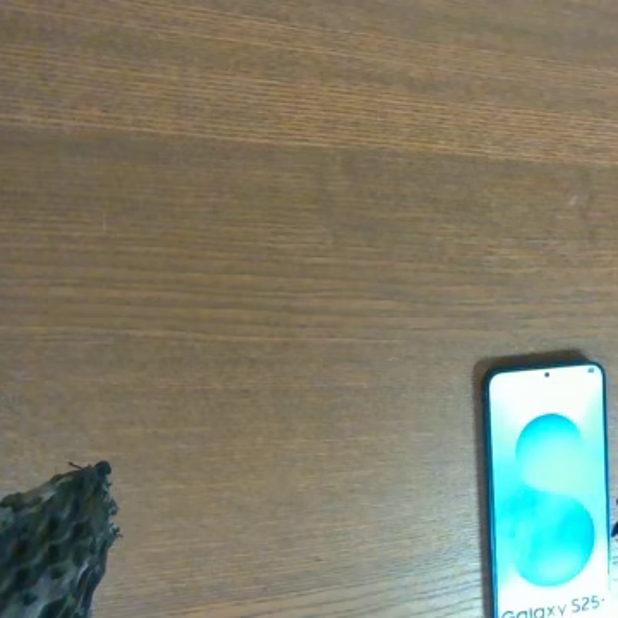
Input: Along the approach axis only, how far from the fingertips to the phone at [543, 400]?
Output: roughly 195 mm
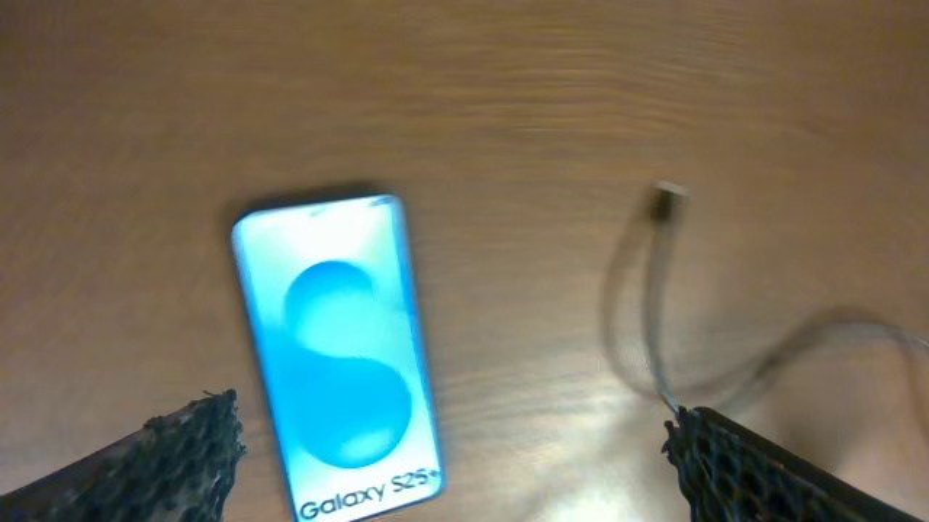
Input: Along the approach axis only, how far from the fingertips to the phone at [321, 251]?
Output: roughly 127 mm
